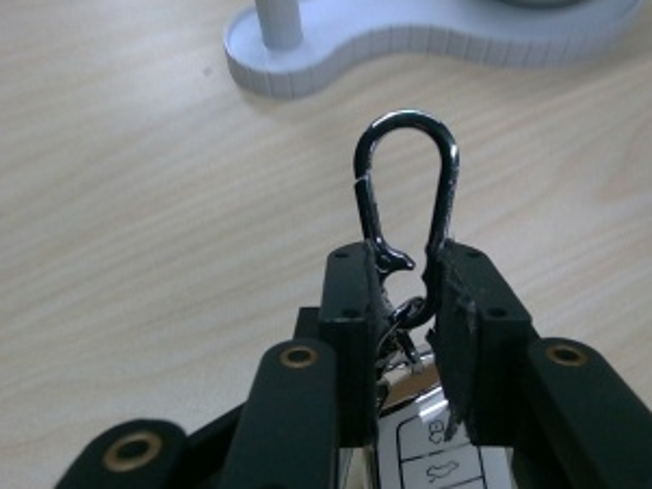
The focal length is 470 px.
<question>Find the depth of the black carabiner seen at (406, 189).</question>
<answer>Approximately 0.207 meters</answer>
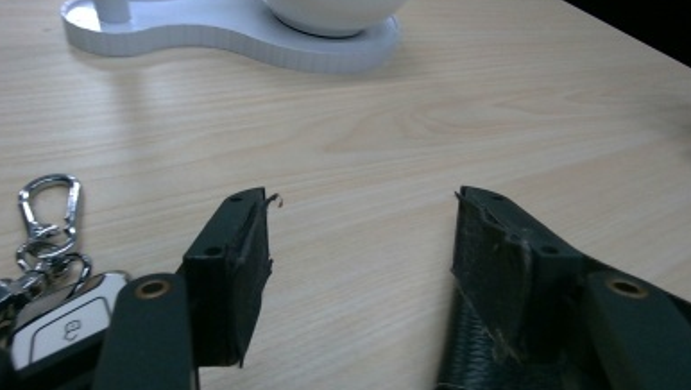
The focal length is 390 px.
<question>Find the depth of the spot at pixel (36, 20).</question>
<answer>Approximately 0.248 meters</answer>
